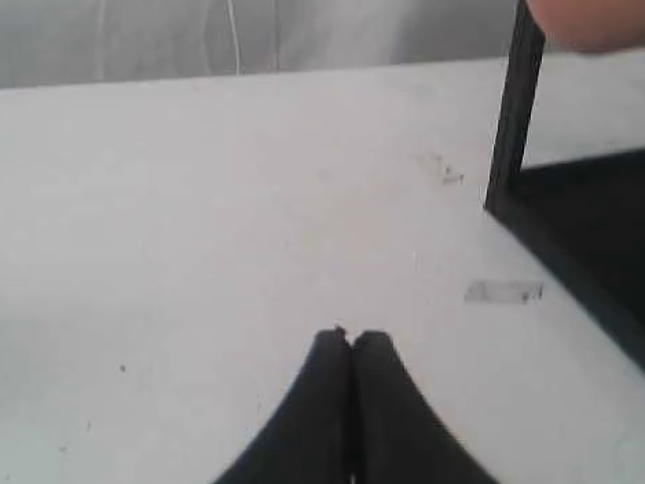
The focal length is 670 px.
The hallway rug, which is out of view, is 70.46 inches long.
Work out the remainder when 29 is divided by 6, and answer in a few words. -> The remainder is 5
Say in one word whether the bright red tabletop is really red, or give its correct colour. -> White
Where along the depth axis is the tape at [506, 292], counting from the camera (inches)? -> 16.3 in
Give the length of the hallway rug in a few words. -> 70.46 inches
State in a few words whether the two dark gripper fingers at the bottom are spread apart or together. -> Together, nearly closed
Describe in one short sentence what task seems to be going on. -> A gripper is held over a mostly bare surface near a black object, but the exact task isn't clear.
